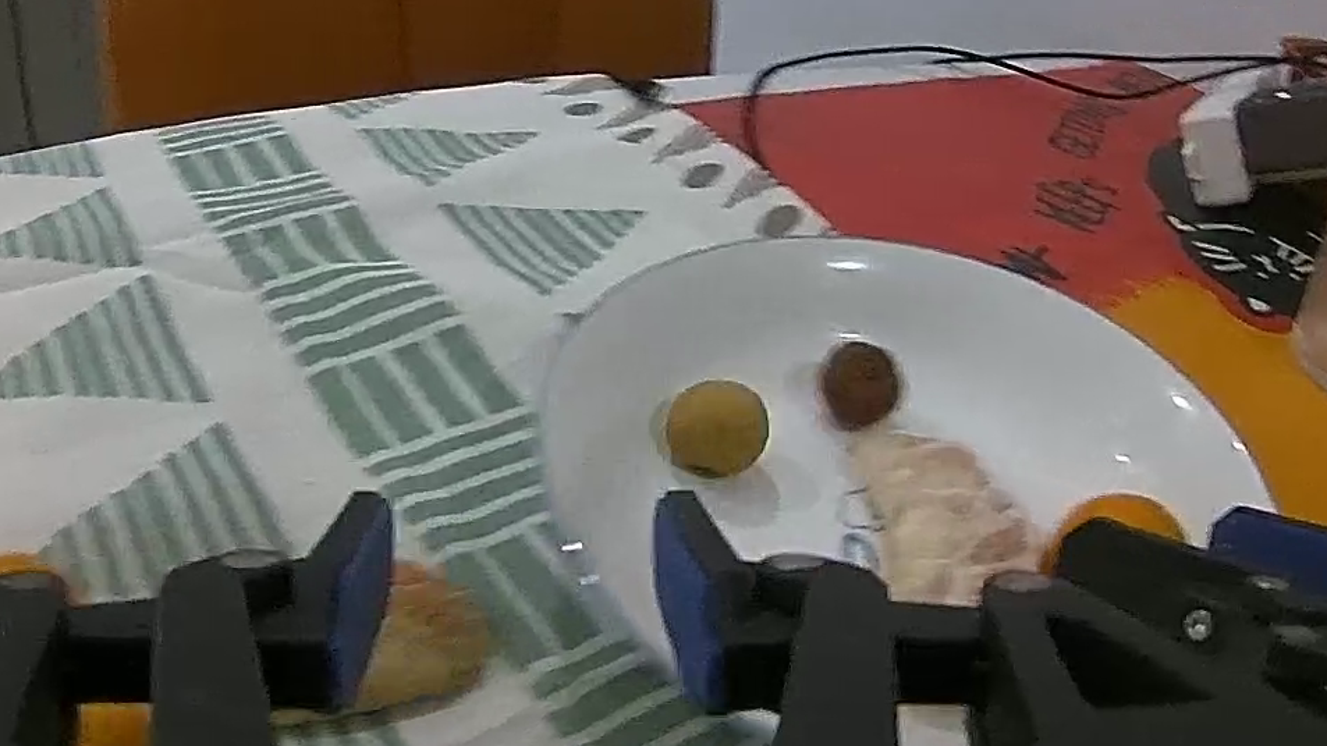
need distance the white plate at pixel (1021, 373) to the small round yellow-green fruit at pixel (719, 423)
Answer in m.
Approx. 0.110 m.
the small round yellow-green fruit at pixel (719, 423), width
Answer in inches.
Approx. 1.1 in.
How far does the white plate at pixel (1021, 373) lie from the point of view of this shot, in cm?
Approx. 30.0 cm.
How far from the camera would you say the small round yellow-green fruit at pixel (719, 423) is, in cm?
Approx. 26.8 cm.
